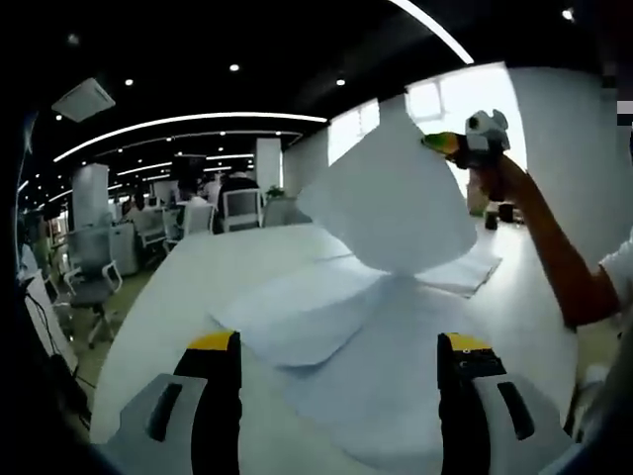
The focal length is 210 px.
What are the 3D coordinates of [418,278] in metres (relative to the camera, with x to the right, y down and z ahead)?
(0.171, 0.083, 0.401)

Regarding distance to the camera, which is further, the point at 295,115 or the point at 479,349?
the point at 295,115

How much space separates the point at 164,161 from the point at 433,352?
7307 mm

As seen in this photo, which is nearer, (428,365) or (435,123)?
(428,365)

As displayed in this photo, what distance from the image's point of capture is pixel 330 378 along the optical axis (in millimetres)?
175

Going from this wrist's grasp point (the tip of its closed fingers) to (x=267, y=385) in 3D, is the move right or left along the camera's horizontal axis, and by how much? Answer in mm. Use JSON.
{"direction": "left", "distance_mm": 65}

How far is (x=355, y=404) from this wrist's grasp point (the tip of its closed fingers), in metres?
0.100

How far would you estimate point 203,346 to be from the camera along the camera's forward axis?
0.081m

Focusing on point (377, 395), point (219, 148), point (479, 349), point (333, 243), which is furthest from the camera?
point (219, 148)

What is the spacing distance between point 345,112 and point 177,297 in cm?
455.2

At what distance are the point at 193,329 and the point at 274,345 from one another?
5.26 inches

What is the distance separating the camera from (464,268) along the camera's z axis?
1.397 ft

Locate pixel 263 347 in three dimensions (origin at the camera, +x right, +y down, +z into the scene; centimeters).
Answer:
(-8.7, 13.2, 21.5)

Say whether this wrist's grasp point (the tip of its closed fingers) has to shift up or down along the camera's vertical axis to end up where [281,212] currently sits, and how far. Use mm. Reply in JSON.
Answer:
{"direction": "up", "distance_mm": 225}

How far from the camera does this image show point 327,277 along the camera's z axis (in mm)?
428

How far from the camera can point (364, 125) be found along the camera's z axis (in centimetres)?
358.6

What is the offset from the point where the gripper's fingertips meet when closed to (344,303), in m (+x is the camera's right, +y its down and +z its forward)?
(0.017, 0.054, 0.200)

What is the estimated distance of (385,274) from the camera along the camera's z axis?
42.9 cm

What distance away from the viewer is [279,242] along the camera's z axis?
724mm

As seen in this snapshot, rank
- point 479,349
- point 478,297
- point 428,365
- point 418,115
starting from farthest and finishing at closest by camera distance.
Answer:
point 418,115 → point 478,297 → point 428,365 → point 479,349

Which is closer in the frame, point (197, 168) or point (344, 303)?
point (344, 303)

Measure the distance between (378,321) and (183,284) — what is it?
1.351 ft

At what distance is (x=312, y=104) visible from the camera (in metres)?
3.831

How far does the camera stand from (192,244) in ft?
2.330

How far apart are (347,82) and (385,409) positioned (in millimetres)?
4046

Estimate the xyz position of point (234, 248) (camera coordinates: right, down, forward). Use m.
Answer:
(-0.344, 0.037, 0.652)

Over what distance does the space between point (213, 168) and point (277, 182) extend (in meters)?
2.196
